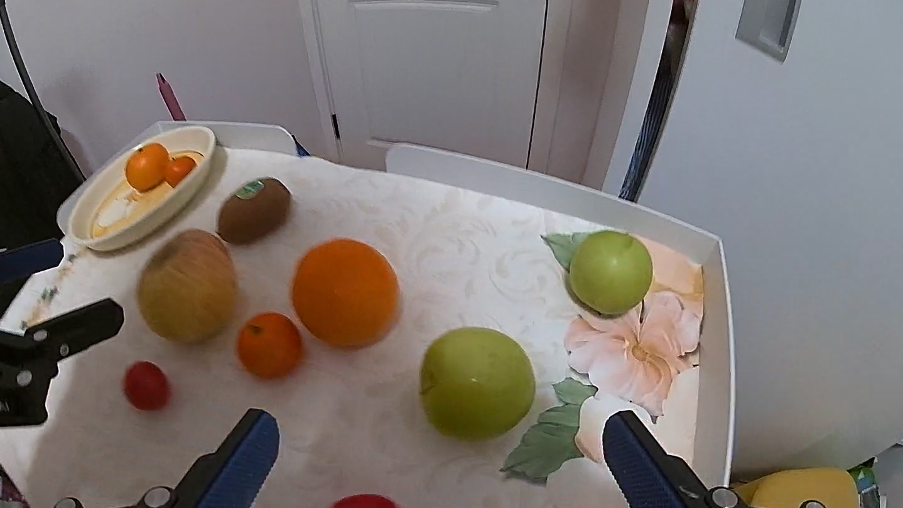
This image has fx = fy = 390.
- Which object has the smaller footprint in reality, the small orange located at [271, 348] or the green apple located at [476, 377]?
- the small orange
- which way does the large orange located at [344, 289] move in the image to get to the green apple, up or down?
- down
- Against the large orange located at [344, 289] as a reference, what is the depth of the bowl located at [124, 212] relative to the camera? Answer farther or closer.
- farther
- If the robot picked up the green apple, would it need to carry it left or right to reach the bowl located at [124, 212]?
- left
